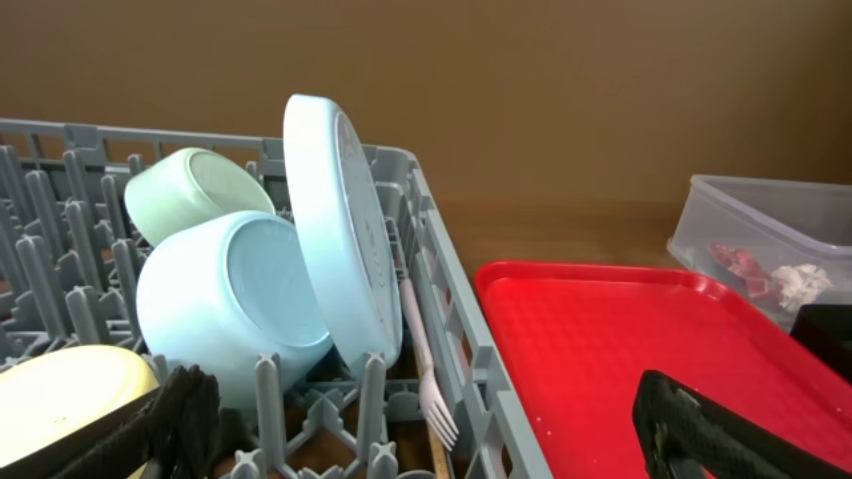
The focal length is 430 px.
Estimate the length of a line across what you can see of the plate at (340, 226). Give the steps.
Real span ≈ 14.2 cm
Opposite edges: (308, 95), (371, 351)
Apparent span = √((371 − 308)² + (351 − 95)²) = 264 px
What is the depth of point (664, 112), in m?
0.656
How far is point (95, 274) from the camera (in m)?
0.336
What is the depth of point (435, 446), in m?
0.253
